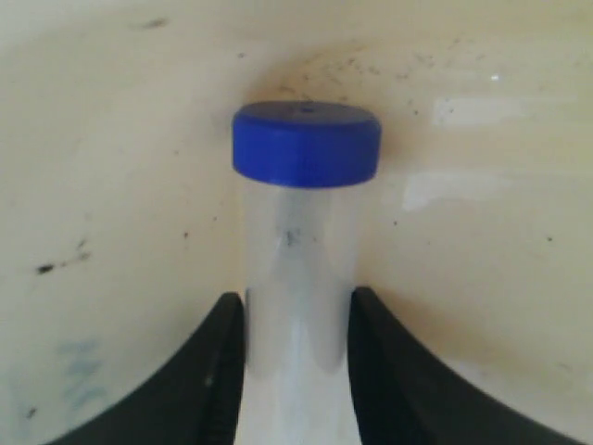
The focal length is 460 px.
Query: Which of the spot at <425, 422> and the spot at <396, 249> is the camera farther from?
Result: the spot at <396, 249>
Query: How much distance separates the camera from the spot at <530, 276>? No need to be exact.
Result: 11 centimetres
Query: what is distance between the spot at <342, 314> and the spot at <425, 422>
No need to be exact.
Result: 5 centimetres
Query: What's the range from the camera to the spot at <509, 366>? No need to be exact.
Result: 12 centimetres
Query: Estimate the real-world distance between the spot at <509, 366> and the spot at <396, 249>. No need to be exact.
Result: 4 centimetres
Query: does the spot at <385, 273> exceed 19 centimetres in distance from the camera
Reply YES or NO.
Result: NO
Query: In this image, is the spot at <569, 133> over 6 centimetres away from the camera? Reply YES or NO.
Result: YES
